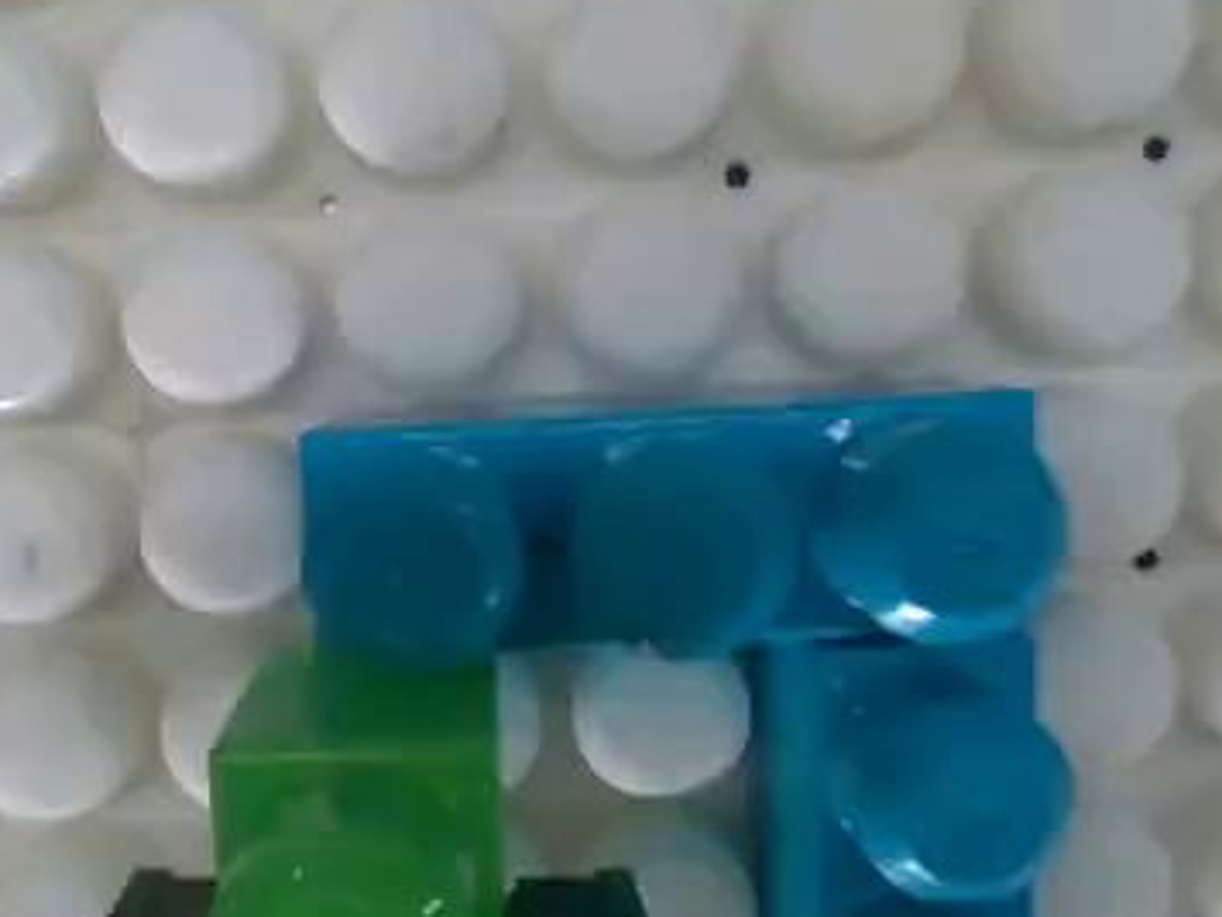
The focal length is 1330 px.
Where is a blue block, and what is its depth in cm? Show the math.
Location: (688, 534)
Opposite edges: (305, 551), (1063, 513)
Size in the image = √((1063 - 305)² + (551 - 513)²) = 759 px
Real size ≈ 9.0 cm
Distance from the camera = focal length × real size / size in the image = 1330 × 9.0 / 759 = 15.8 cm
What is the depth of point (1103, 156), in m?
0.190
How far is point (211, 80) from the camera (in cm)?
18.8
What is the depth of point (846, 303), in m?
0.189
